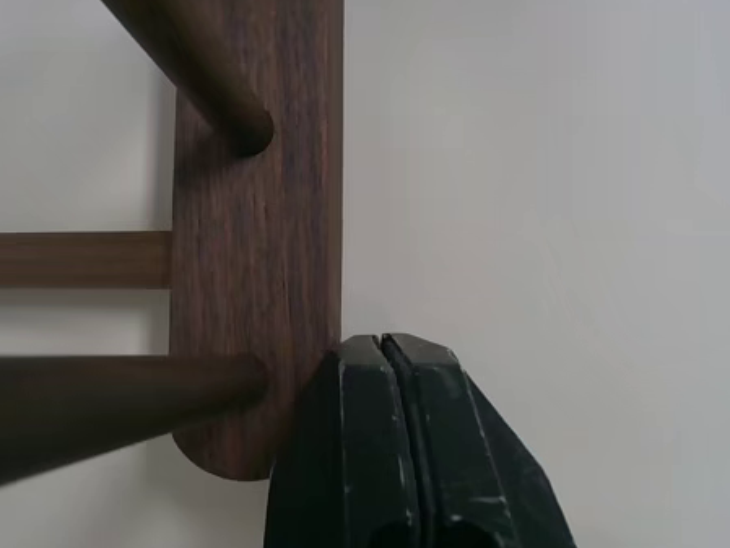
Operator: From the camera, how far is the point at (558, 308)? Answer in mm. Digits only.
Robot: 110
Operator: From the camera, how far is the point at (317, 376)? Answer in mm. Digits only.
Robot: 85
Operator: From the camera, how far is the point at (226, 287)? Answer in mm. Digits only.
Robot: 102
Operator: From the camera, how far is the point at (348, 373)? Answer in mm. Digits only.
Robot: 81
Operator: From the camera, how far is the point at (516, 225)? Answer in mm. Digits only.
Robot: 112
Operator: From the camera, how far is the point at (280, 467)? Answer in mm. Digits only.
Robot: 67
